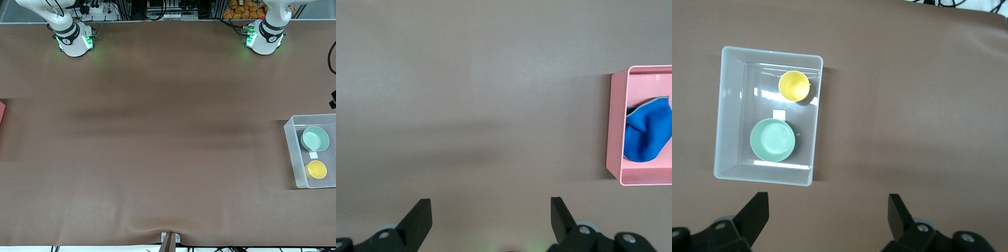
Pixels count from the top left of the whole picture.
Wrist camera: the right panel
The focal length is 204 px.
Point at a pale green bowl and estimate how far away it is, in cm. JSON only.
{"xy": [773, 139], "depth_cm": 59.4}
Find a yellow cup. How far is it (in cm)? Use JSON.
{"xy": [793, 85], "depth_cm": 58.3}
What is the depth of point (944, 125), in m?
0.609
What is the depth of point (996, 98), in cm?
61.1
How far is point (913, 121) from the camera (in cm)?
60.5
